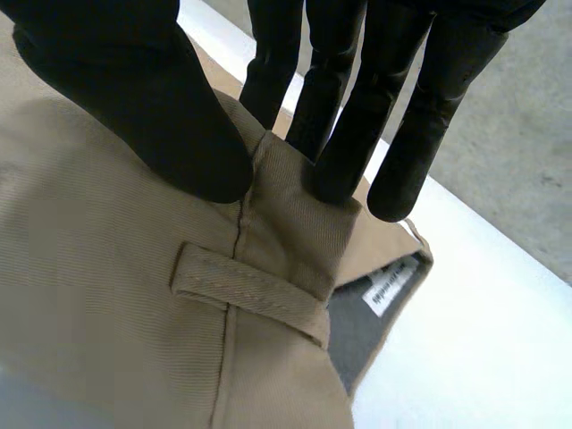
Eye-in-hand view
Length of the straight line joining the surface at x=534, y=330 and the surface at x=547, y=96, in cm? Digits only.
35.8
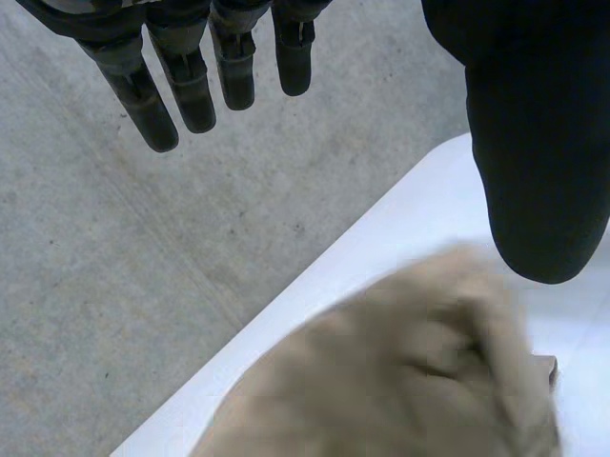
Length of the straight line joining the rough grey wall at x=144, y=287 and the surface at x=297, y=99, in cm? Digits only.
47.8
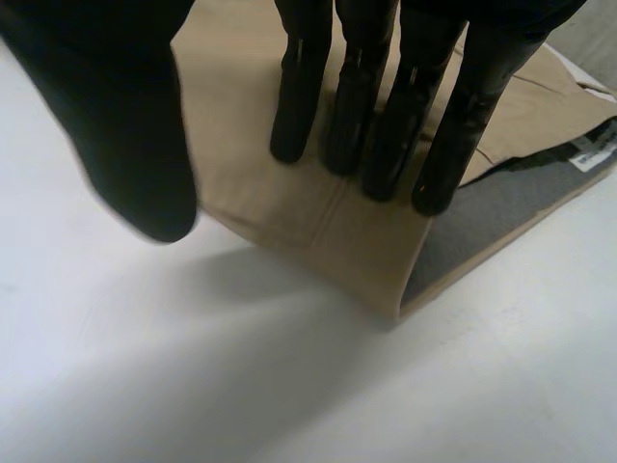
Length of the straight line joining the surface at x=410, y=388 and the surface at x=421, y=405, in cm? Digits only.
0.9
